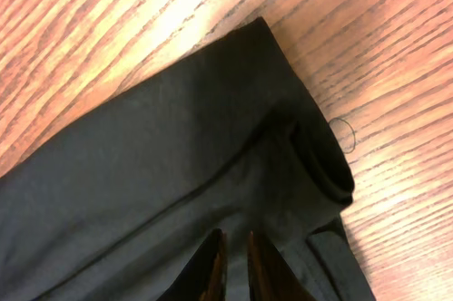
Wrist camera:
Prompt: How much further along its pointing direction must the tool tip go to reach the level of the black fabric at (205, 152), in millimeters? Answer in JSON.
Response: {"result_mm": 75}

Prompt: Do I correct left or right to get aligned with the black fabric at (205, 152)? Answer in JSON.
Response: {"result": "left"}

